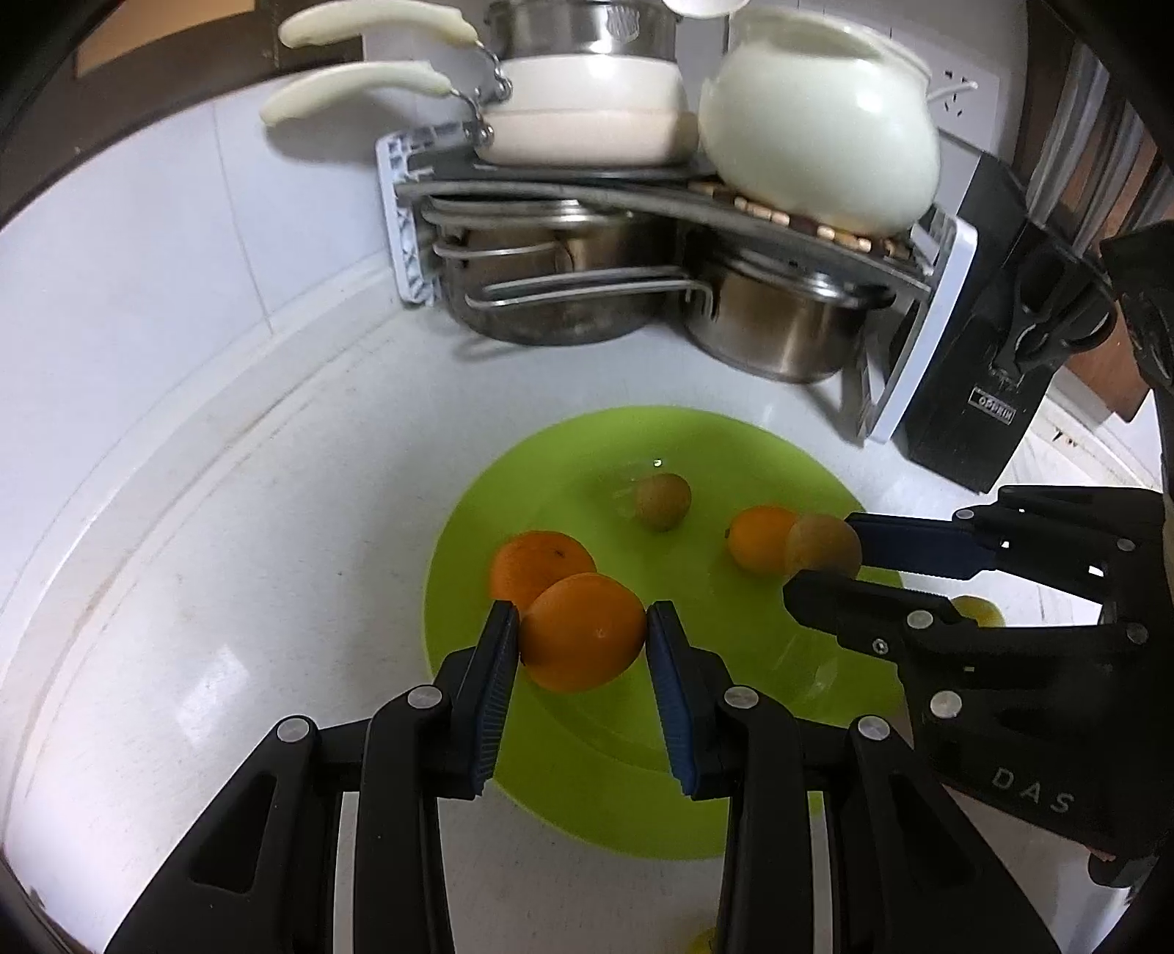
the green plate at <585, 759> camera distance: 5.6 inches
the small orange at <580, 634> depth value: 4.3 inches
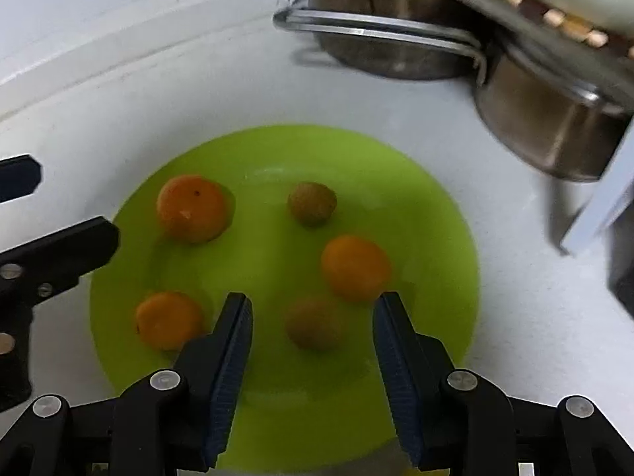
the brown fruit at <312, 202> camera distance: 9.3 inches
the green plate at <308, 411> depth value: 6.7 inches
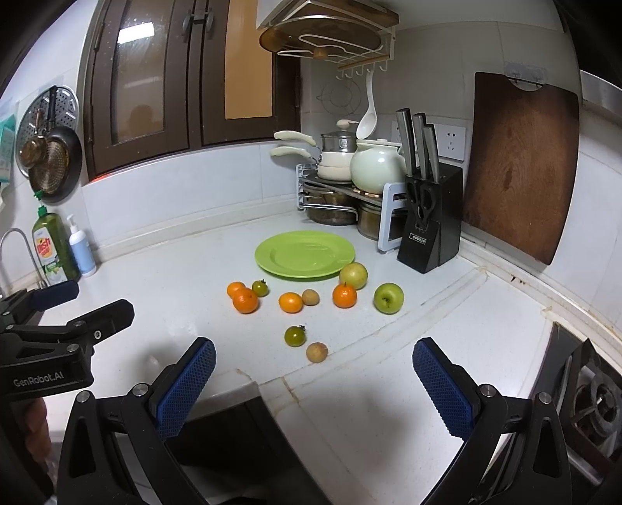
the green apple at <389, 295> camera distance: 14.1 inches
the green plate at <294, 255> depth value: 21.4 inches
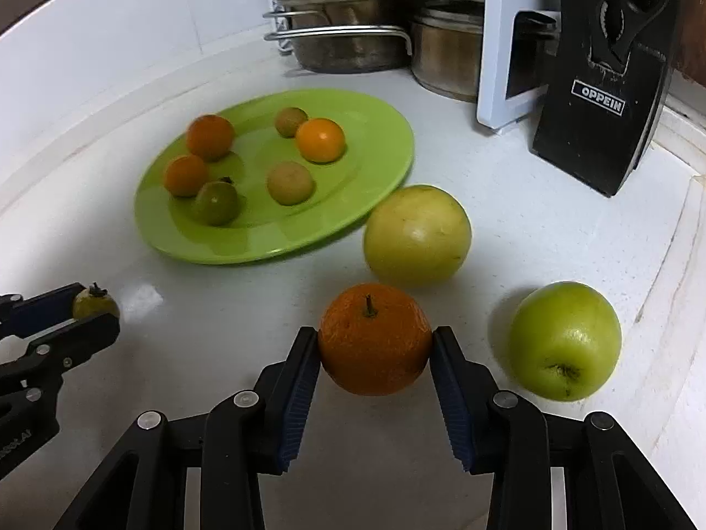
the brown fruit at <374, 333> camera distance: 4.0 inches
the green fruit at <566, 338> depth value: 4.0 inches
